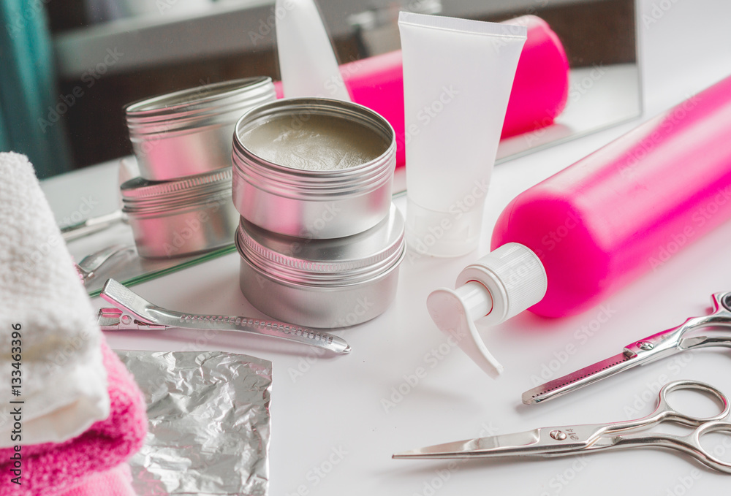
The white cosmetic tube at x=453, y=123 appears at a camera distance of 0.427 meters.
The silver tin lid at x=325, y=253 sits 0.390 meters from the camera.
The direct distance between the silver tin lid at x=325, y=253 and the white cosmetic tube at x=453, y=123 works out to 0.093 meters.
Between pixel x=370, y=248 and pixel x=12, y=219, the one that comes first in depth is pixel x=12, y=219.
From the viewpoint of this photo, the silver metal jar at x=322, y=274 is 0.391 meters away.
The camera is separated from pixel x=562, y=280 by 0.399 meters.
